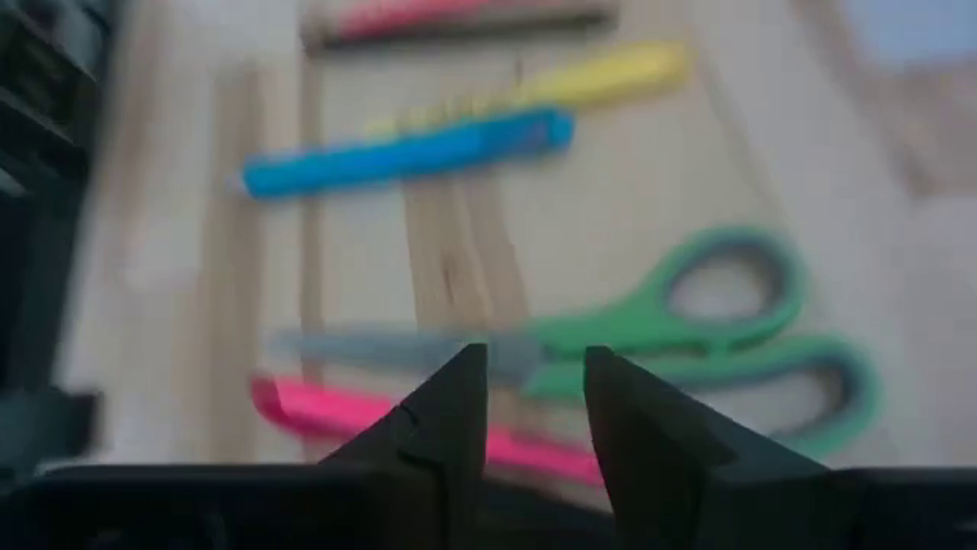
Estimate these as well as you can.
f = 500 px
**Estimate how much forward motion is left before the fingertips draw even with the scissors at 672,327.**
Close to 4.2 centimetres.

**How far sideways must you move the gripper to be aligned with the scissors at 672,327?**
Just about 4.6 centimetres to the right.

